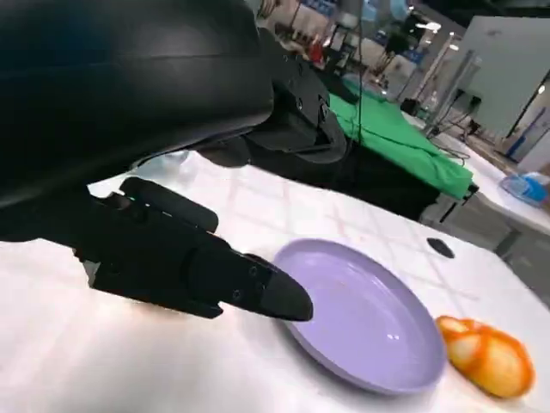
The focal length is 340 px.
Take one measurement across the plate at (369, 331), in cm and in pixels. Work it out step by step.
Real span ≈ 19.0 cm
Opposite edges: (277, 252), (435, 384)
Span in the image = √((435 − 277)² + (384 − 252)²) = 206 px
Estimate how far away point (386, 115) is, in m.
1.129
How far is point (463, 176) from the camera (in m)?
0.840
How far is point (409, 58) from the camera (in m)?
6.537
